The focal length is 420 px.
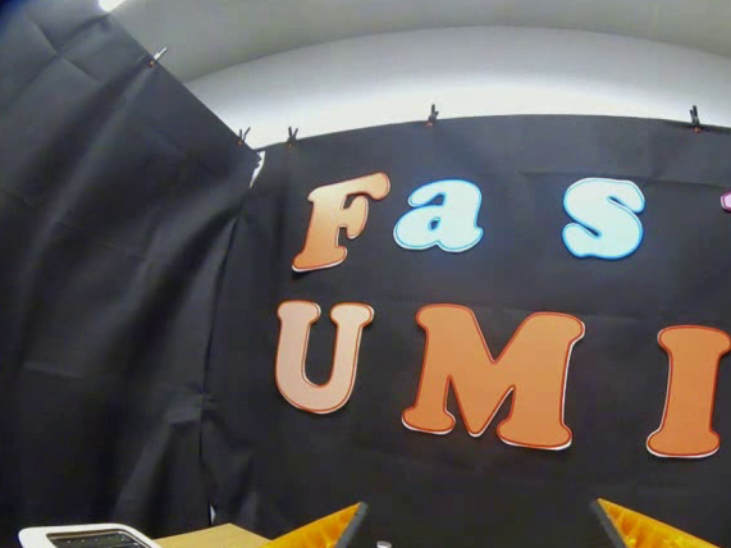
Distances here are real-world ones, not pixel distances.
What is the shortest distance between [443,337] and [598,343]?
0.342m

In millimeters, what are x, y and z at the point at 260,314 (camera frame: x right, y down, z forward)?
(-331, 131, 1279)

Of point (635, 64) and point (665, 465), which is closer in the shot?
point (665, 465)

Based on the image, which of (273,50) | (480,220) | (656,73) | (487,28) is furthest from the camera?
(273,50)

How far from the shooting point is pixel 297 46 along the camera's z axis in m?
2.707

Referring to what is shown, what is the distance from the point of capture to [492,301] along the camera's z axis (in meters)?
0.910

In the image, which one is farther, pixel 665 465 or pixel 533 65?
pixel 533 65

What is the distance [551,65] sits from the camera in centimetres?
167.2

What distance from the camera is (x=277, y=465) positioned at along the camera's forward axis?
3.499ft

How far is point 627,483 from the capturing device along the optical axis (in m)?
0.592

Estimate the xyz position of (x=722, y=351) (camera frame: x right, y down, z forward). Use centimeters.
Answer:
(71.2, 15.8, 61.0)

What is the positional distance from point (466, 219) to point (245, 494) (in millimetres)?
1135

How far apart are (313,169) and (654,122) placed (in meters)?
1.157

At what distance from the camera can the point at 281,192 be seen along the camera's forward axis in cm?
152.9

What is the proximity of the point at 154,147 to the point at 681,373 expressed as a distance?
5.514ft

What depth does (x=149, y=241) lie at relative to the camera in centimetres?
122.8

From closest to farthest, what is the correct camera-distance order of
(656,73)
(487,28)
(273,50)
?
(656,73), (487,28), (273,50)

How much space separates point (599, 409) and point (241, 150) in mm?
1691

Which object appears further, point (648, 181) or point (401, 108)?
point (401, 108)

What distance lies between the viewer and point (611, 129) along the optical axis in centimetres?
100.7

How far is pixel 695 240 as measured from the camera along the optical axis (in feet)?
2.451

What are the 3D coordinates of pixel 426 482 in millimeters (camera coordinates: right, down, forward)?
(110, 510, 795)

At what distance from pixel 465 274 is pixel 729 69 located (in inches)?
80.59
